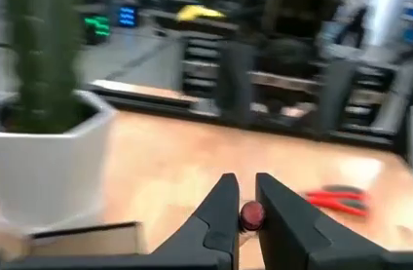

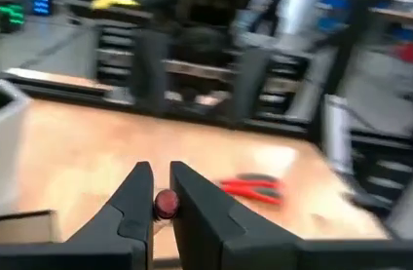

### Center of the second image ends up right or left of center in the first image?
Right.

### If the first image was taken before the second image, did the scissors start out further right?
Yes.

